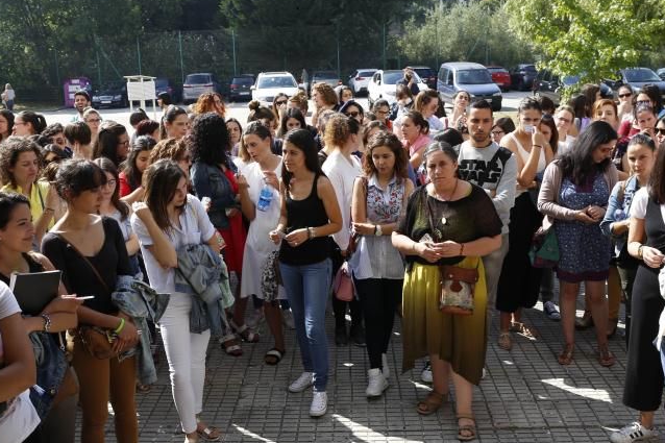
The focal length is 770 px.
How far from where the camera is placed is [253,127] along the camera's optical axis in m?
6.19

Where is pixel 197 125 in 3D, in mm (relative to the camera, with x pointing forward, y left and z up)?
(5900, 1035, 734)

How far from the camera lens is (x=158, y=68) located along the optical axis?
37772 millimetres

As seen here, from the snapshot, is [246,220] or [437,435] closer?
[437,435]

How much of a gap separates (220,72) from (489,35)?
1405 cm

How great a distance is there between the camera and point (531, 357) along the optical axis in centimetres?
600

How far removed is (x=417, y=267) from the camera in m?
4.86

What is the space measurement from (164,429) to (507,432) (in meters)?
2.20

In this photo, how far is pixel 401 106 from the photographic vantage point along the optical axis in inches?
413

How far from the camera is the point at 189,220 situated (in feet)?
14.9

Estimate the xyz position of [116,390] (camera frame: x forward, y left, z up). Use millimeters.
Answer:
(4034, 1142, -891)

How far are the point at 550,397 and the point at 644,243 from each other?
1.29 meters

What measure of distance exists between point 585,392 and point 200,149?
3.28m

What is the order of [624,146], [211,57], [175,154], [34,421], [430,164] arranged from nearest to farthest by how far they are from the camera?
[34,421] < [430,164] < [175,154] < [624,146] < [211,57]

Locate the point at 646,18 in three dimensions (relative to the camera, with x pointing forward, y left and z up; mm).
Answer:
(15852, -6353, 4111)

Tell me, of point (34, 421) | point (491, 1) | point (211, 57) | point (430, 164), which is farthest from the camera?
point (491, 1)

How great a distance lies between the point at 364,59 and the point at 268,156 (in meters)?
33.9

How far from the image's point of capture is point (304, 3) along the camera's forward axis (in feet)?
125

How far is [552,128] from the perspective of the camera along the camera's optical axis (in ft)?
22.8

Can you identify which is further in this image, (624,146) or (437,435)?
(624,146)

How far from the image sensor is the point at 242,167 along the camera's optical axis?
21.4 feet

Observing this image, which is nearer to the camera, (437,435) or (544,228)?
(437,435)

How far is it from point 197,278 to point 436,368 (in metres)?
1.79
